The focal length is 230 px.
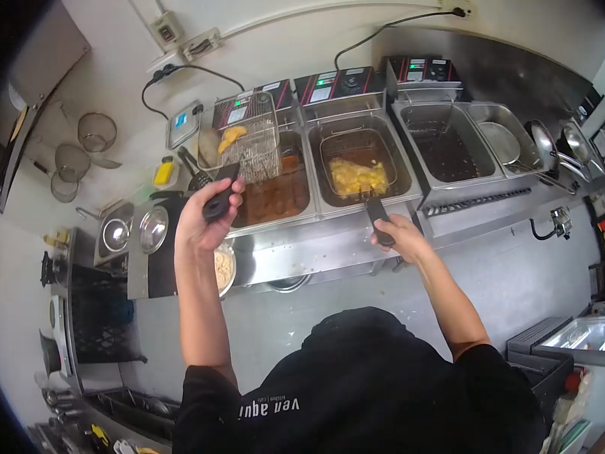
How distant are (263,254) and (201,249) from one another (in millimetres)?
449

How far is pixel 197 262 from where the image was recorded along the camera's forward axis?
0.293 metres

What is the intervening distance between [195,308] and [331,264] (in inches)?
18.44

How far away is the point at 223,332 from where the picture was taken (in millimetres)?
337

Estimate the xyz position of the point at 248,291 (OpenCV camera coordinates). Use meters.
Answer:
(-0.376, 0.435, 1.519)

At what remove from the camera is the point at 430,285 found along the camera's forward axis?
0.369 metres

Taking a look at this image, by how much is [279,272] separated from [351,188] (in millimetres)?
338

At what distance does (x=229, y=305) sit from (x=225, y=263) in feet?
3.148

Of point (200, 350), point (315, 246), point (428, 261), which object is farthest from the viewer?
point (315, 246)

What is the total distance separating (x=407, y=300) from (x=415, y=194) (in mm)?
976

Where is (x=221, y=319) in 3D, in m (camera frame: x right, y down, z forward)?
(-0.133, 0.147, 0.336)

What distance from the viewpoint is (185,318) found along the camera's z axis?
11.54 inches

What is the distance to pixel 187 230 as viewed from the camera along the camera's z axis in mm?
275

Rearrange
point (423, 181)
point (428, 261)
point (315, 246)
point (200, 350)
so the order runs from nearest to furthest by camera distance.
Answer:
point (200, 350) → point (428, 261) → point (423, 181) → point (315, 246)

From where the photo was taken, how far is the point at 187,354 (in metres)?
0.296

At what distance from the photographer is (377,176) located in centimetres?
66.5

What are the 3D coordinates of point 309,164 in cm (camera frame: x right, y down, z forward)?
(1.7, -17.3, 62.5)

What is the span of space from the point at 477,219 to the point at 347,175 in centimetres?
47.4

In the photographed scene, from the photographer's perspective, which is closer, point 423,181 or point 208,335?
point 208,335

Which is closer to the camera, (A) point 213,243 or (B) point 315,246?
(A) point 213,243

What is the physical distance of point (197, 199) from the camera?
0.911 ft

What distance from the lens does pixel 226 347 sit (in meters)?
0.340

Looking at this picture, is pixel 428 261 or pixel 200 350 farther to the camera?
pixel 428 261
